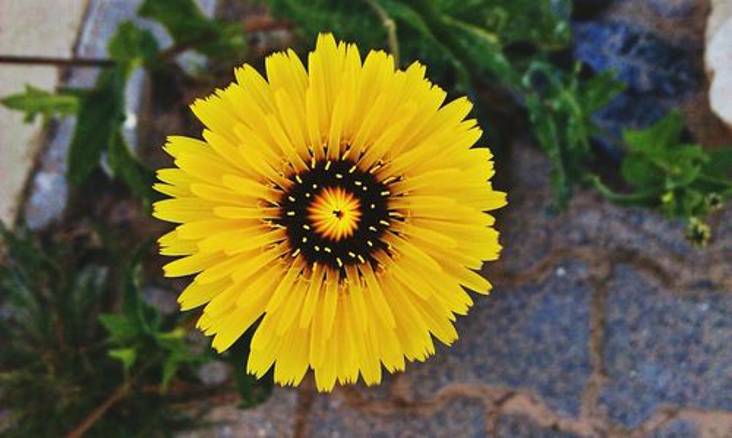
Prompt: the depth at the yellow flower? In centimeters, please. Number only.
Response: 17.0

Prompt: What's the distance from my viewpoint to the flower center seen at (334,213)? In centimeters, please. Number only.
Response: 17.0

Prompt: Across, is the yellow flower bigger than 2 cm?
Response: Yes.

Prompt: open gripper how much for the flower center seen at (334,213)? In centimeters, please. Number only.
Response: 1.4

